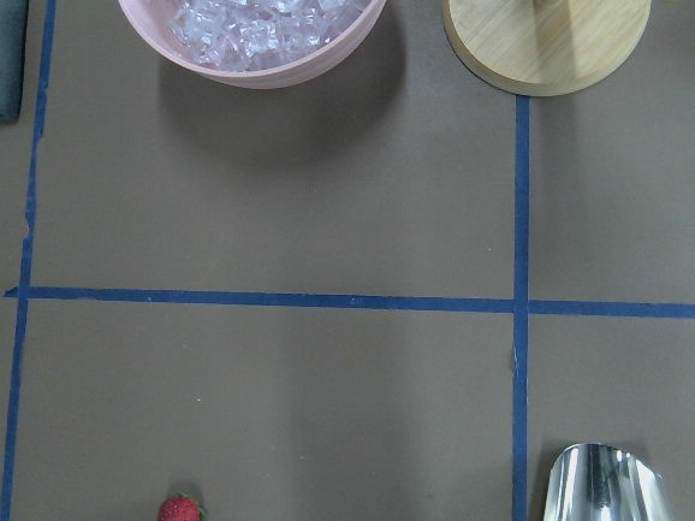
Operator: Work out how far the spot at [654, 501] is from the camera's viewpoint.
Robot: 14.5 inches
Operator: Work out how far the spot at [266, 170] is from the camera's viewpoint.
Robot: 17.4 inches
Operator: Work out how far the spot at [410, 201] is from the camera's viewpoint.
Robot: 16.6 inches
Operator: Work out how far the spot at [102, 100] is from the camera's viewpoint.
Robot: 18.4 inches
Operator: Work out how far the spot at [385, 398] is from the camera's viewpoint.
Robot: 16.2 inches
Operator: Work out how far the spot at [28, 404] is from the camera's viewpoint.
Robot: 17.9 inches
